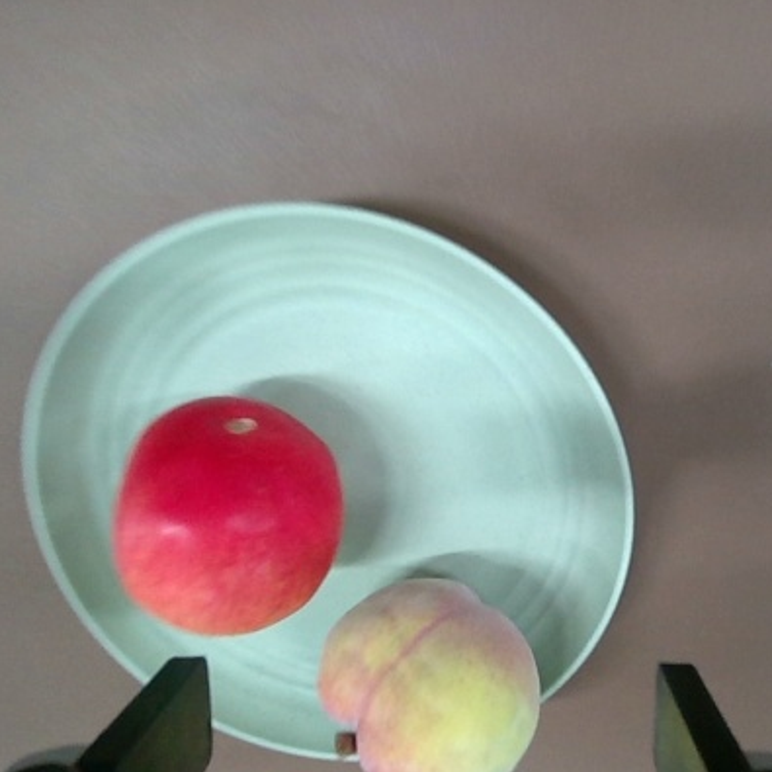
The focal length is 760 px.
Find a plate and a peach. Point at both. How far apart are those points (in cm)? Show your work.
Plate: pixel (446, 401), depth ≈ 28.6 cm
Peach: pixel (430, 694), depth ≈ 23.8 cm
Offset in the image plane ≈ 9.3 cm
Depth offset = 28.6 − 23.8 = 4.8 cm
Straight-line distance = √(offset in the image plane² + depth offset²) = √(9.3² + 4.8²) = 10.5 cm
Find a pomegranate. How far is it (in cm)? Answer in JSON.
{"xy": [229, 513], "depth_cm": 23.2}
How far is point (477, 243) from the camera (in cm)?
27.1
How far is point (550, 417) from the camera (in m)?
0.281
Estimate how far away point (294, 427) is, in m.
0.258
